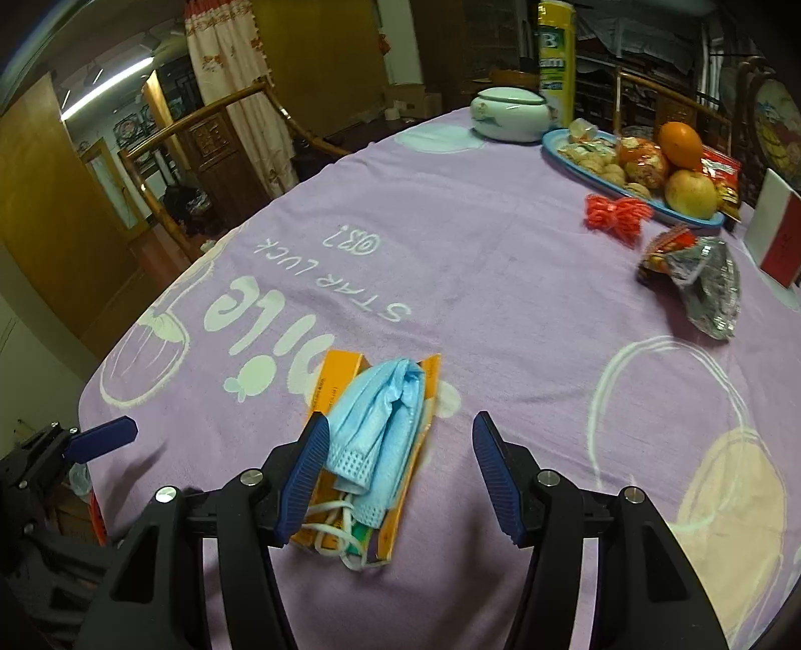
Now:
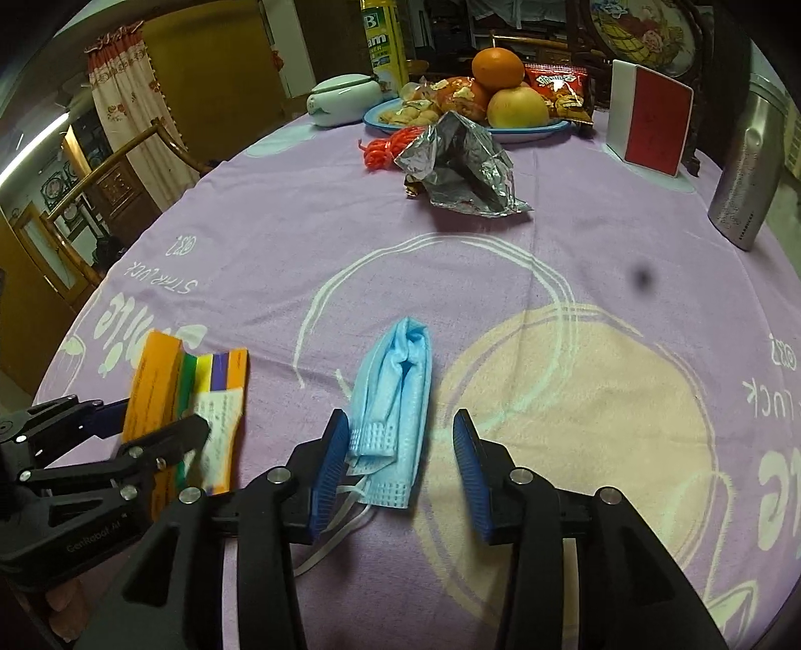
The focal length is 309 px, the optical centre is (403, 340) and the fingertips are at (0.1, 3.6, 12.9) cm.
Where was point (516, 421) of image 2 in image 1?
[718, 517]
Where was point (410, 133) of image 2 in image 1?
[639, 208]
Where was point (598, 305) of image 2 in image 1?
[757, 430]
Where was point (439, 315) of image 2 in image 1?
[686, 428]
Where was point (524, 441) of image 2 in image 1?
[719, 531]
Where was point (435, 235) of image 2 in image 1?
[673, 340]
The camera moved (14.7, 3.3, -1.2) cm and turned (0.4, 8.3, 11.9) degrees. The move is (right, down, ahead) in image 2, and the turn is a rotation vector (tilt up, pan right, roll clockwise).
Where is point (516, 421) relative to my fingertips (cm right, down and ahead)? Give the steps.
Same point in image 1: (718, 517)
Lens distortion: too large to triangulate
Depth ≈ 12.2 cm
Right of the camera ≈ 4.8 cm
Down from the camera ≈ 3.5 cm
From the fingertips = (right, down, depth) - fingertips = (4.8, 3.5, 12.2) - (0.1, 3.6, 12.9) = (4.7, -0.1, -0.7) cm
Between the fingers? maybe
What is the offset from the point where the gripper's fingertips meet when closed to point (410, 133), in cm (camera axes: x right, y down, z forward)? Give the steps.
Same point in image 1: (639, 208)
Lens distortion: too large to triangulate
Depth ≈ 24.3 cm
Right of the camera ≈ 0.7 cm
Down from the camera ≈ -19.5 cm
From the fingertips = (right, down, depth) - fingertips = (0.7, -19.5, 24.3) - (0.1, 3.6, 12.9) = (0.6, -23.1, 11.4) cm
Between the fingers? no
